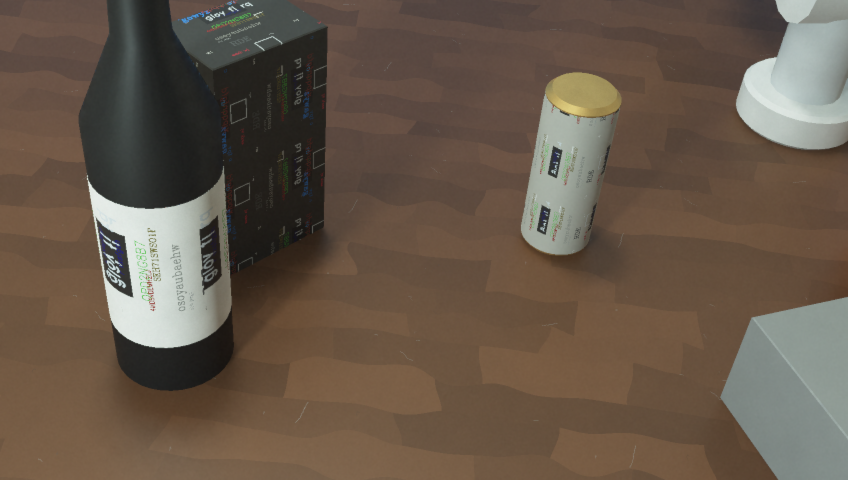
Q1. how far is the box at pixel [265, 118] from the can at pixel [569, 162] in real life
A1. approx. 21.2 centimeters

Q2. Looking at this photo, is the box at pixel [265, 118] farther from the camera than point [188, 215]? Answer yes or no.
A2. yes

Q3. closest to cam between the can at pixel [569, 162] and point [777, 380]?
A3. point [777, 380]

